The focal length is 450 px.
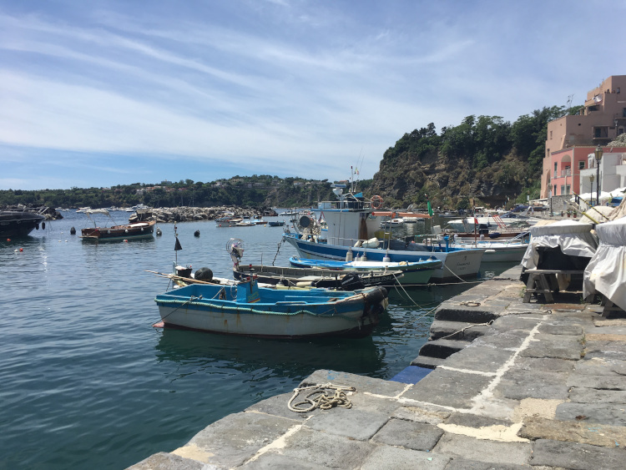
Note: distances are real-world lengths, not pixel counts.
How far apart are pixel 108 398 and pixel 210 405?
2.23 m

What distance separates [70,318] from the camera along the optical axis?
16.4 metres

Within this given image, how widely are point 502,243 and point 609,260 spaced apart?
2102 cm

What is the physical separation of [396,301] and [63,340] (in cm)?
1194

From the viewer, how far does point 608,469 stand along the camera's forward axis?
3.37m

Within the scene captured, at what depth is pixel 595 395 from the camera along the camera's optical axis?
4.86 metres

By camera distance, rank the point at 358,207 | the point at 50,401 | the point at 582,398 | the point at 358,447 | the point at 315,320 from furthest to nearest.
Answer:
the point at 358,207
the point at 315,320
the point at 50,401
the point at 582,398
the point at 358,447

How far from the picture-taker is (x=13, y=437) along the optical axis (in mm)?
7863

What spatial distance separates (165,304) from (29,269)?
2107 centimetres

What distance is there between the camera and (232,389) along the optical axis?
964cm

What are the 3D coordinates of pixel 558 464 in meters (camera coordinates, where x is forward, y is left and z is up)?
(3.48, -1.91, -1.79)

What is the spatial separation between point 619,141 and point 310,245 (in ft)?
141

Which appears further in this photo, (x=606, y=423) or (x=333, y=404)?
(x=333, y=404)

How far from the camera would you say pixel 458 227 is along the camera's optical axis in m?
49.4

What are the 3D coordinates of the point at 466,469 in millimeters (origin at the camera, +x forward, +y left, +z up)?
(3520, -1210, -1843)

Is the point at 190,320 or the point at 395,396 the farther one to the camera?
the point at 190,320

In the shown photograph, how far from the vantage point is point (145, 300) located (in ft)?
62.9

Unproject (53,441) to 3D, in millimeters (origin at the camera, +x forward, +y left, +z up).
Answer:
(7676, 4455, -3532)

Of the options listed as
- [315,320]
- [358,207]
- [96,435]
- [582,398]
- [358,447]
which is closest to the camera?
[358,447]

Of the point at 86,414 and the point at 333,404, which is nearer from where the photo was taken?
the point at 333,404

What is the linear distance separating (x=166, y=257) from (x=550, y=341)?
32.9 metres

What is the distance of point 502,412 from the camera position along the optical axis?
457 centimetres

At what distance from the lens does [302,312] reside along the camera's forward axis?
39.8 feet
